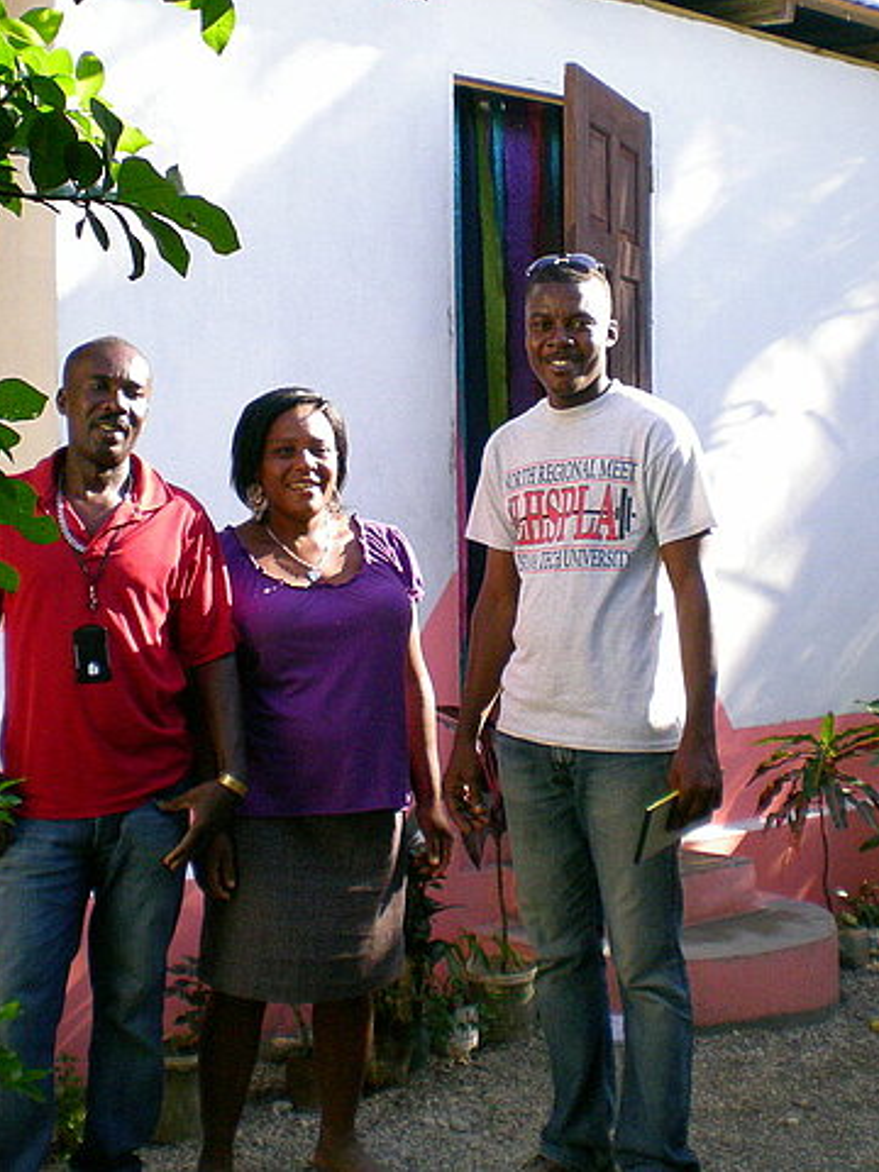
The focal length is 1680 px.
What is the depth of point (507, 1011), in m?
4.71
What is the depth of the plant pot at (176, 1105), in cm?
406.6
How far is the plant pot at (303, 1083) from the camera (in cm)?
425.0
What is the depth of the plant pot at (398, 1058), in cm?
439.1
